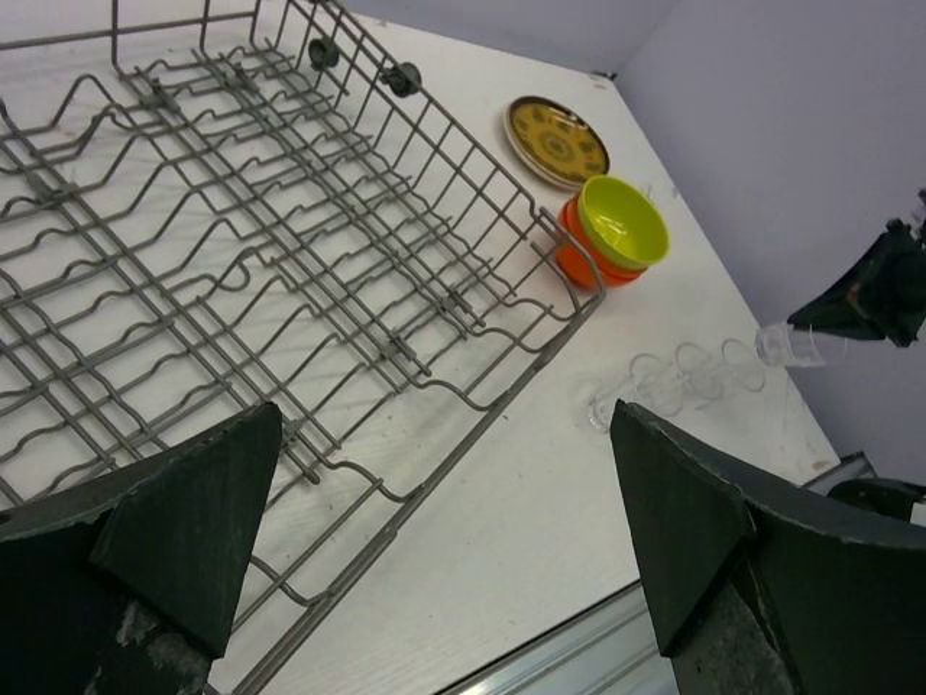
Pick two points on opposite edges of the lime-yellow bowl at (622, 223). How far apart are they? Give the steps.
Actual size ≈ 11.2 cm
Opposite edges: (584, 185), (658, 260)
Size in pixels = sqrt((658 - 584)^2 + (260 - 185)^2) = 105 px
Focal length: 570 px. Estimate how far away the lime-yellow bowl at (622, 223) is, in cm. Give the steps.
Distance = focal length * actual size / size in pixels = 570 * 11.2 / 105 = 60.8 cm
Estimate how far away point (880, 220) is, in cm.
72.0
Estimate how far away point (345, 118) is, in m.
0.570
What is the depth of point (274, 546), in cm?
35.5
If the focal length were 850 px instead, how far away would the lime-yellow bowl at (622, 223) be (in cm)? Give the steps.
Distance = focal length * actual size / size in pixels = 850 * 11.2 / 105 = 90.7 cm
